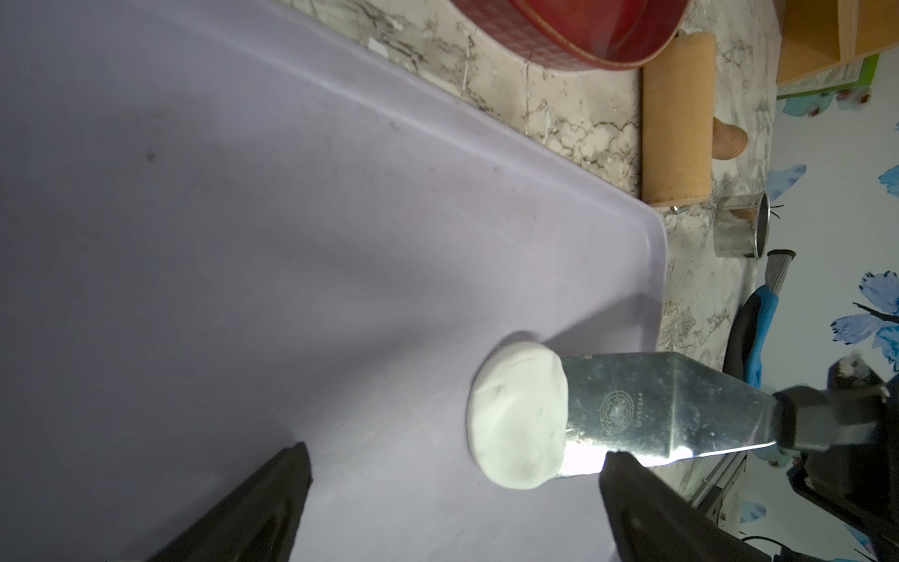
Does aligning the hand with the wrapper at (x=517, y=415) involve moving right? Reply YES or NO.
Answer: YES
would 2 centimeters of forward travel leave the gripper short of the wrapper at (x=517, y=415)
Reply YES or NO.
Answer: YES
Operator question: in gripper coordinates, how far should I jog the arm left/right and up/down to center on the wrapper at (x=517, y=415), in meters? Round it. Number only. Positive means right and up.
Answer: +0.03, -0.03
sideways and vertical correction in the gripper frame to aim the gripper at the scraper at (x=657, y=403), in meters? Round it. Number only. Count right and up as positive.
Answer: +0.11, -0.04
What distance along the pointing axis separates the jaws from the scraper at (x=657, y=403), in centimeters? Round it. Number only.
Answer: 6
